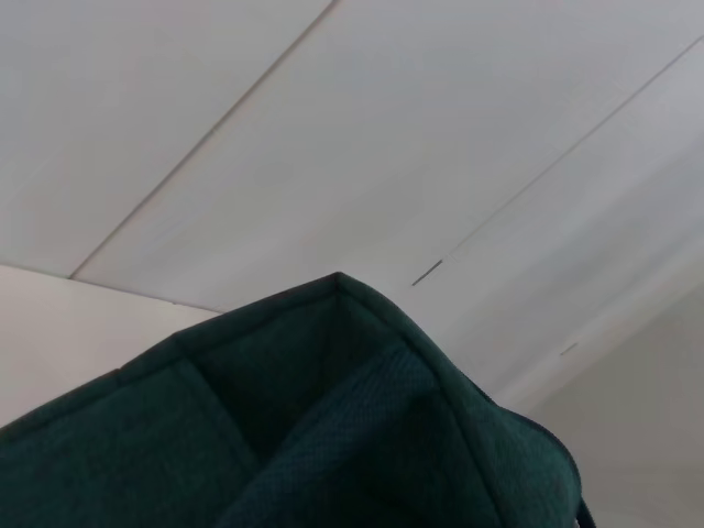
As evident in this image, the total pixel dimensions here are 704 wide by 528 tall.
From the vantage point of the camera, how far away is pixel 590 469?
161.7 cm

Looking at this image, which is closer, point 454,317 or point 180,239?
point 180,239

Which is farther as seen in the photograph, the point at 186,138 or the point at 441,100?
the point at 441,100

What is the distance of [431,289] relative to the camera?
0.764 meters

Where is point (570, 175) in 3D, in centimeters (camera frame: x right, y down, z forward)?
(23.8, -9.7, 71.4)

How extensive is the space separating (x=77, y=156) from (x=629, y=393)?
4.986ft

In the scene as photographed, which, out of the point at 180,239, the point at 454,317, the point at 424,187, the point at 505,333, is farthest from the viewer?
the point at 505,333

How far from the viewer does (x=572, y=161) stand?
68.9 cm

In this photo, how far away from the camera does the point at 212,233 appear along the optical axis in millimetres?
485

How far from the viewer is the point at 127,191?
0.414 m

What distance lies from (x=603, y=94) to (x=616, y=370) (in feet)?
3.799

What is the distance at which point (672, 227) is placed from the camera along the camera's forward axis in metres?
1.052

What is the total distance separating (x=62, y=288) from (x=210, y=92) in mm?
167

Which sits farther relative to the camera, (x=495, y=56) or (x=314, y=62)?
(x=495, y=56)

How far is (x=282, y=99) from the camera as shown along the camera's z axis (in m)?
0.417

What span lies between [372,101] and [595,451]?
1.407 metres

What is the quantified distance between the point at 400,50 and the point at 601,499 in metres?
1.469

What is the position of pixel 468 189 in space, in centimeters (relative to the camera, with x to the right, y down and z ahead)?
(11.4, -7.2, 62.4)

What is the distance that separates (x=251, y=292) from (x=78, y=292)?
0.156m

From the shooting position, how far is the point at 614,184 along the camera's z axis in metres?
0.795

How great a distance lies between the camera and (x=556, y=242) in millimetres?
844

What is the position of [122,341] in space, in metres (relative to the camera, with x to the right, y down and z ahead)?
(-0.151, 0.051, 0.458)

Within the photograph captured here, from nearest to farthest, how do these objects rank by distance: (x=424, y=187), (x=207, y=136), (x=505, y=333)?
(x=207, y=136), (x=424, y=187), (x=505, y=333)
